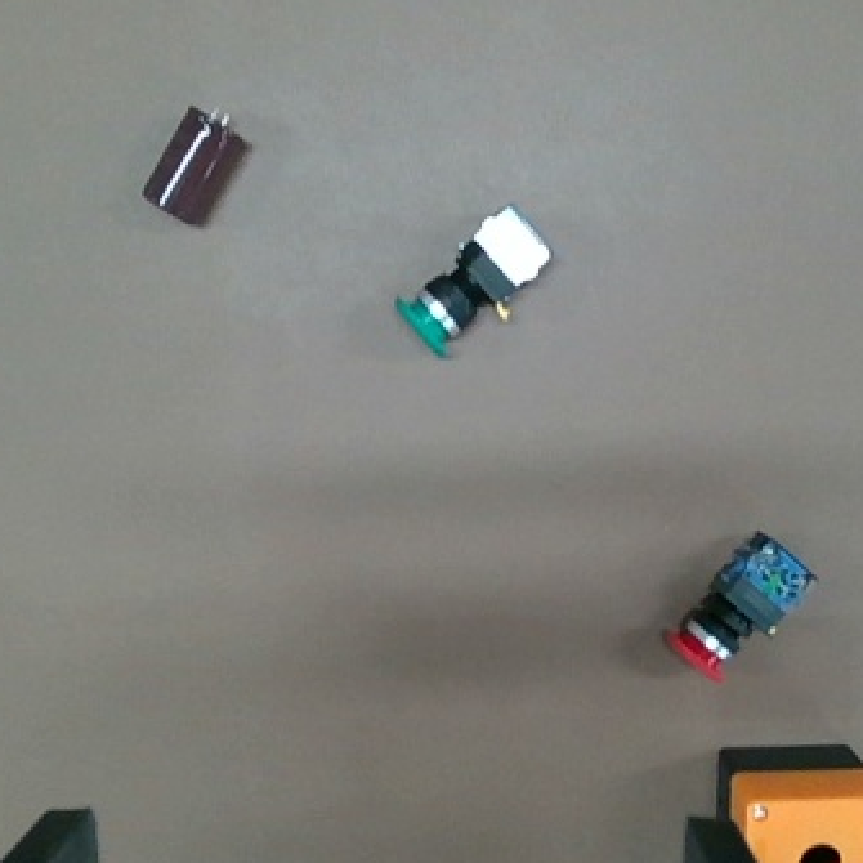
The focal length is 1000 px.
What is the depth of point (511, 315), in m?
0.525
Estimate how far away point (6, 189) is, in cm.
51.7
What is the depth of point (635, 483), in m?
0.540
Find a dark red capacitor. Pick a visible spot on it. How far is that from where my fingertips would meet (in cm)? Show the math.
Where the fingertips would meet: at (399, 838), depth ≈ 16.4 cm
Dark red capacitor: at (204, 150), depth ≈ 48.9 cm
Forward = object depth − fingertip depth = 48.9 − 16.4 = 32.5 cm
Right of the fingertips ≈ -11.7 cm
Down from the fingertips ≈ -22.0 cm
Straight-line distance = √(forward² + right² + down²) = √(32.5² + (-11.7)² + (-22.0)²) = 41.0 cm
